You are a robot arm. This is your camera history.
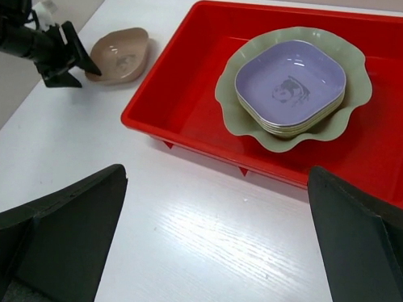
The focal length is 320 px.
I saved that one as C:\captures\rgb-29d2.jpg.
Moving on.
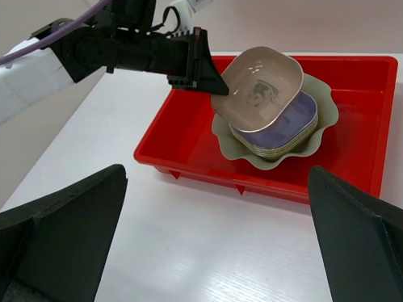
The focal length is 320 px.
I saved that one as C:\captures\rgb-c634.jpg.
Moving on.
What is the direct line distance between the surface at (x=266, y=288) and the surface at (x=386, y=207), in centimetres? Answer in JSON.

{"answer_cm": 42.5}

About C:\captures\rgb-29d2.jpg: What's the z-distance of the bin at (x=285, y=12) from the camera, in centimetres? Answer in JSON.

{"answer_cm": 50.9}

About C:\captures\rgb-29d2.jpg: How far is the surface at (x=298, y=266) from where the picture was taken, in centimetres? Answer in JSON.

{"answer_cm": 40.7}

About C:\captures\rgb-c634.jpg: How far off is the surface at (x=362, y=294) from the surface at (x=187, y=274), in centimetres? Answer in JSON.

{"answer_cm": 47.5}

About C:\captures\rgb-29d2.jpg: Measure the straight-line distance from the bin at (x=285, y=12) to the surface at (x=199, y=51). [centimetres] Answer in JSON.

{"answer_cm": 18.7}

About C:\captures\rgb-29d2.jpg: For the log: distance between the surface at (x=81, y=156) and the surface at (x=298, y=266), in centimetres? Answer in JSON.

{"answer_cm": 43.8}

